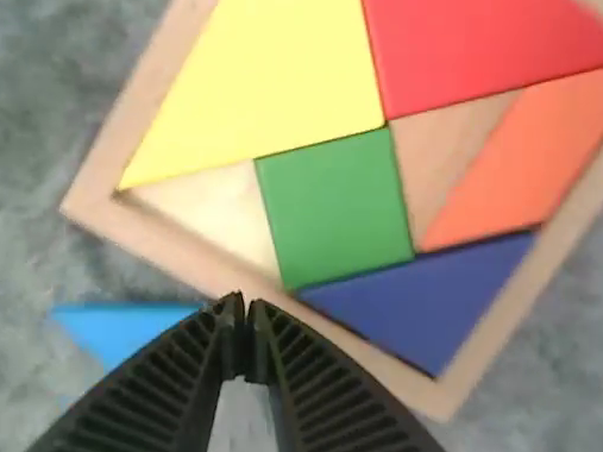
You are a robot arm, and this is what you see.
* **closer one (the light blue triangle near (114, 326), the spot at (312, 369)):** spot at (312, 369)
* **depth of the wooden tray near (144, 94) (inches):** 5
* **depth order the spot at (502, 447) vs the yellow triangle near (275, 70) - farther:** spot at (502, 447)
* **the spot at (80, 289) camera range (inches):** 6
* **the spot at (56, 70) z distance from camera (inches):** 5
